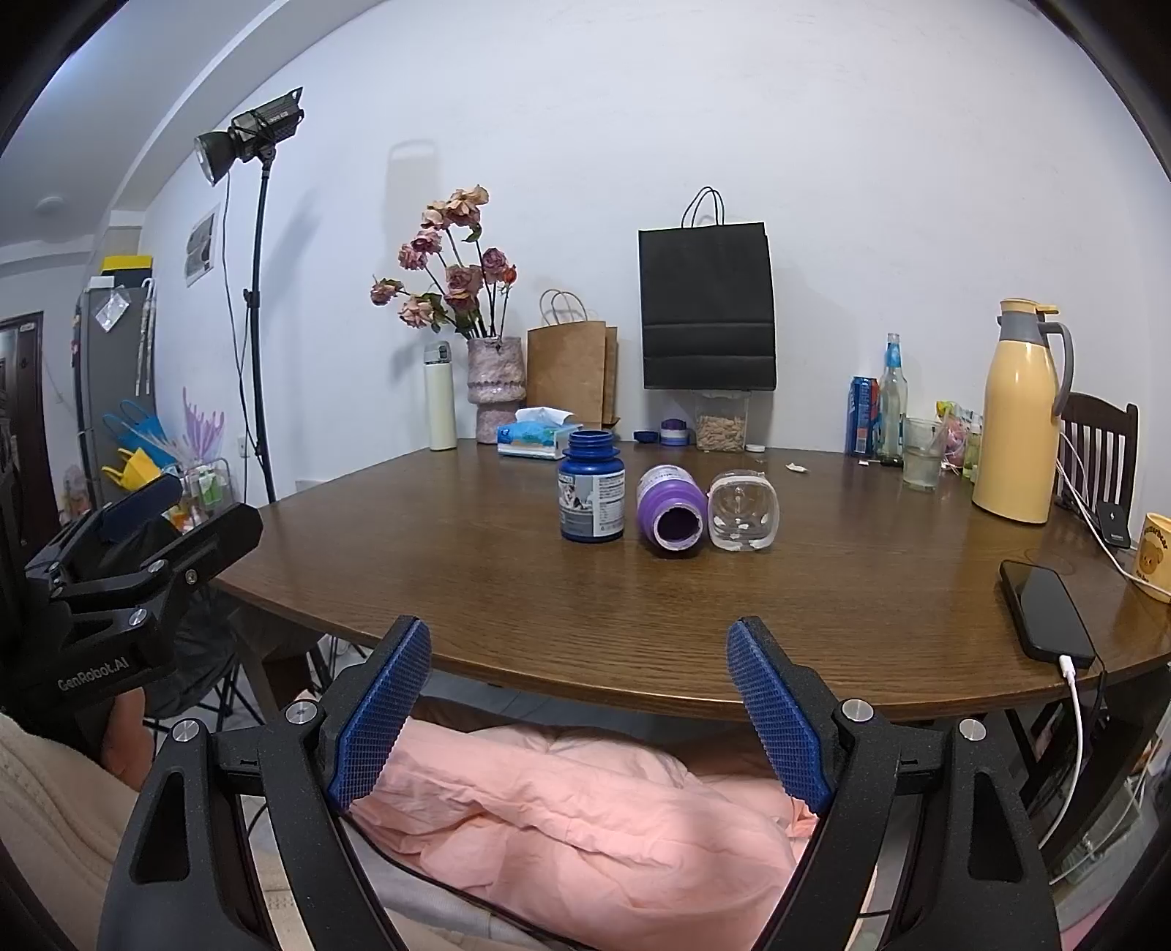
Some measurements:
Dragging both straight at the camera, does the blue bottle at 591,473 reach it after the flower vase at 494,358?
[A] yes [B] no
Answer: B
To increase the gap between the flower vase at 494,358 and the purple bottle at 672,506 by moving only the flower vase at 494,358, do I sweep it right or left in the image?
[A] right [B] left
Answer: B
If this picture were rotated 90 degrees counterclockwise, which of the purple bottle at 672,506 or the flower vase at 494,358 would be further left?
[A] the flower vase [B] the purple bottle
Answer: A
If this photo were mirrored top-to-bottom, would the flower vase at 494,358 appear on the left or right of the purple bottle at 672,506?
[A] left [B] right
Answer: A
